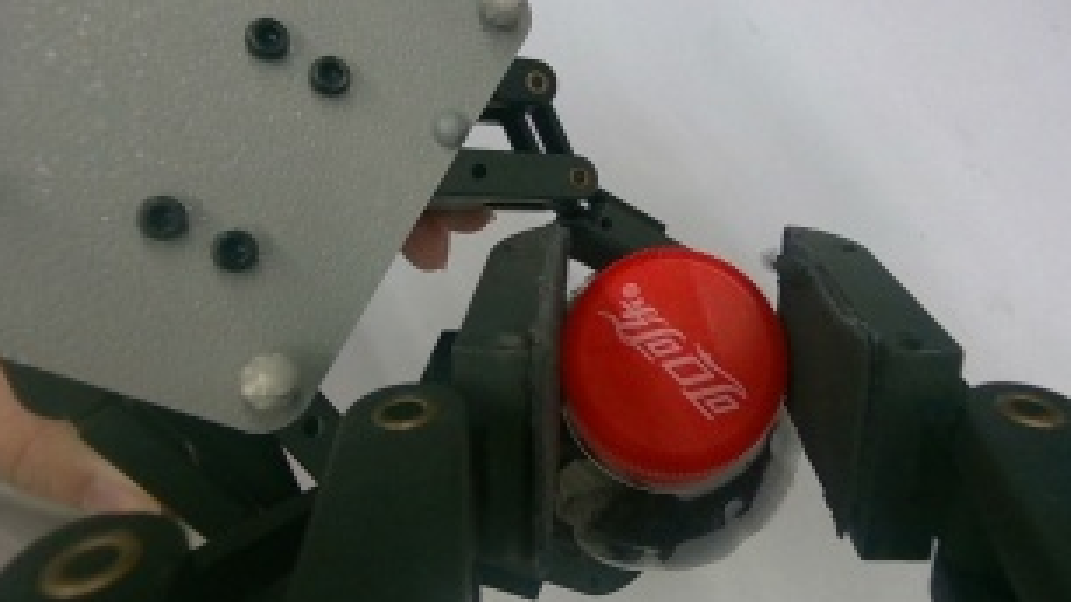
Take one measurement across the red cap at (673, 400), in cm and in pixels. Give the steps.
True size ~ 3.6 cm
Opposite edges: (673, 246), (673, 495)
Size in the image = 495 - 246 = 249 px
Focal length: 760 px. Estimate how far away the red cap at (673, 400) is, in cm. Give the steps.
Distance from the camera = focal length * true size / size in the image = 760 * 3.6 / 249 = 11.0 cm
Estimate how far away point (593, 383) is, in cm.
10.7
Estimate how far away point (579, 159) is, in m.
0.164
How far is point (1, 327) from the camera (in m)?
0.056
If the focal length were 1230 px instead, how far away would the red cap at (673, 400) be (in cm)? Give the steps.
Distance from the camera = focal length * true size / size in the image = 1230 * 3.6 / 249 = 17.8 cm
